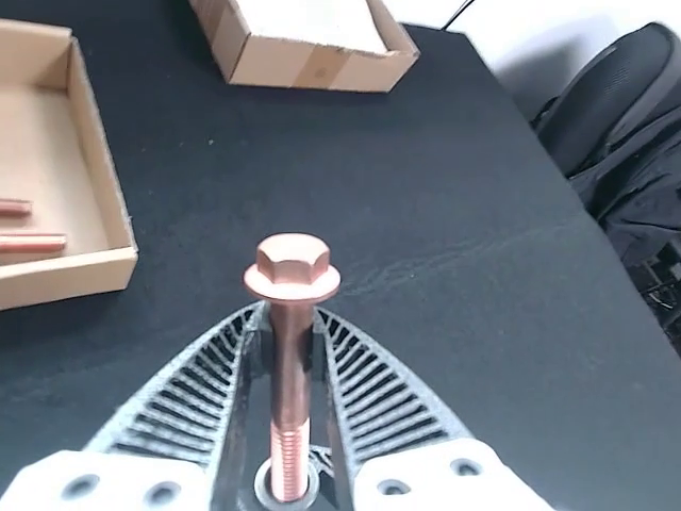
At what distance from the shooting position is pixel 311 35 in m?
0.435

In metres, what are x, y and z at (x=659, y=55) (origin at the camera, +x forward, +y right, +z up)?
(0.711, 0.485, 0.285)

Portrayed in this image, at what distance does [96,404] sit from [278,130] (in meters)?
0.253

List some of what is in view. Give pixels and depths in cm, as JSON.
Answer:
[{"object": "copper bolt", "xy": [288, 373], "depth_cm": 12.0}]

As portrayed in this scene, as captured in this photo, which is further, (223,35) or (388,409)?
(223,35)

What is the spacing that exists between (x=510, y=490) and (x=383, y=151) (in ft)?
1.385

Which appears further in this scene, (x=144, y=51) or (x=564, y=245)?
(x=564, y=245)

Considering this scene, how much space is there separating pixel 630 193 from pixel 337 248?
2.417 feet

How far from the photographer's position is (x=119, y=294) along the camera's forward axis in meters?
0.269

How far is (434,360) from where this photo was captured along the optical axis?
0.370 metres

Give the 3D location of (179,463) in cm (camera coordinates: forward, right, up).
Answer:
(7.5, -2.3, -3.3)

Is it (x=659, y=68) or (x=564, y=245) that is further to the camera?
(x=659, y=68)

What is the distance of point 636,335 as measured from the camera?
0.541 m

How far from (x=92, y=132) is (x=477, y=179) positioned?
1.288ft

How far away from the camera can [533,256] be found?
51.4 centimetres

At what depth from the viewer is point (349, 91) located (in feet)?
1.617

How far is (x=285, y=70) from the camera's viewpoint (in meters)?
0.425

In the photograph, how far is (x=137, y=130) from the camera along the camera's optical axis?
33.0 centimetres
